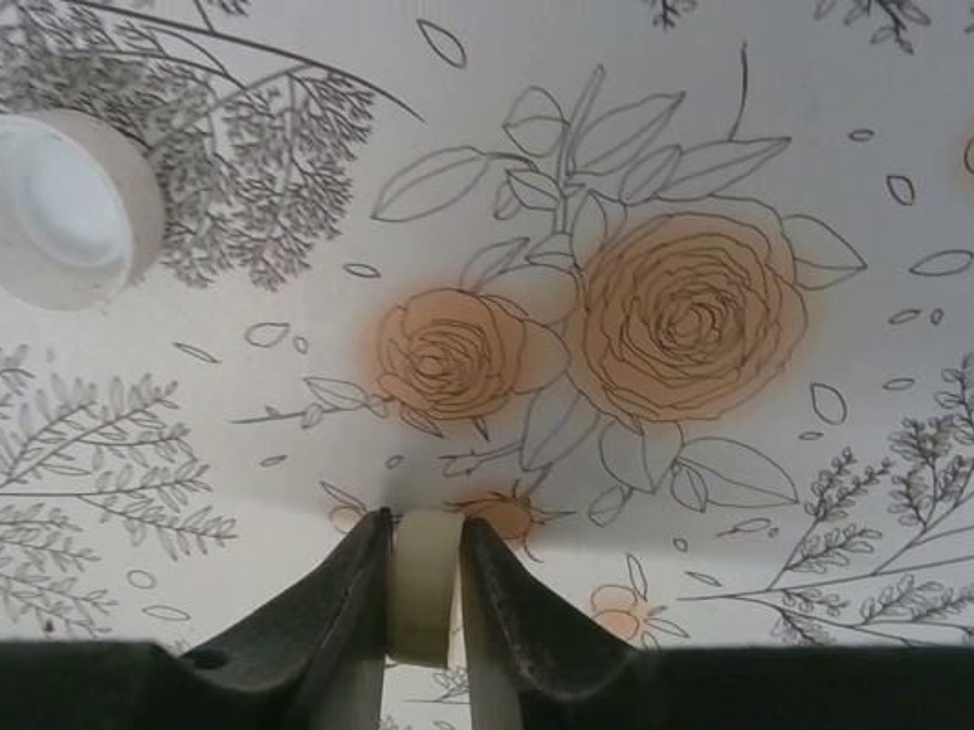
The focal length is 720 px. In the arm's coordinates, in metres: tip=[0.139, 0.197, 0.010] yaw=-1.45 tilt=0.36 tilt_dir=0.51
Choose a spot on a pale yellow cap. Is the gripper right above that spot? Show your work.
Pale yellow cap: at (428, 560)
Going straight down, the gripper lands at: (422, 530)
Gap right in the picture ≈ 0.003 m
Gap up in the picture ≈ 0.003 m
Picture right, in the arm's axes = (cos(yaw), sin(yaw)) = (cos(-1.45), sin(-1.45)) = (0.121, -0.993)
Picture up, in the arm's axes = (-sin(yaw), cos(yaw)) = (0.993, 0.121)
Move = gap right * picture right + gap up * picture up = 0.003 * (0.121, -0.993) + 0.003 * (0.993, 0.121) = (0.003, -0.003) m
Target = tip + move = (0.139, 0.197) + (0.003, -0.003) = (0.142, 0.194) m
Distance to move = sqrt(0.003^2 + (-0.003)^2) = 0.004 m
Lined up (within 0.02 m)? 0.004 < 0.02, so yes
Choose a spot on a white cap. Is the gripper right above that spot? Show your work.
White cap: at (48, 206)
Going straight down, the gripper lands at: (422, 530)
Gap right in the picture ≈ -0.064 m
Gap up in the picture ≈ 0.064 m
Picture right, in the arm's axes = (cos(yaw), sin(yaw)) = (cos(-1.45), sin(-1.45)) = (0.121, -0.993)
Picture up, in the arm's axes = (-sin(yaw), cos(yaw)) = (0.993, 0.121)
Move = gap right * picture right + gap up * picture up = -0.064 * (0.121, -0.993) + 0.064 * (0.993, 0.121) = (0.056, 0.071) m
Target = tip + move = (0.139, 0.197) + (0.056, 0.071) = (0.195, 0.268) m
Distance to move = sqrt(0.056^2 + 0.071^2) = 0.090 m
Lined up (within 0.02 m)? 0.090 >= 0.02, so no
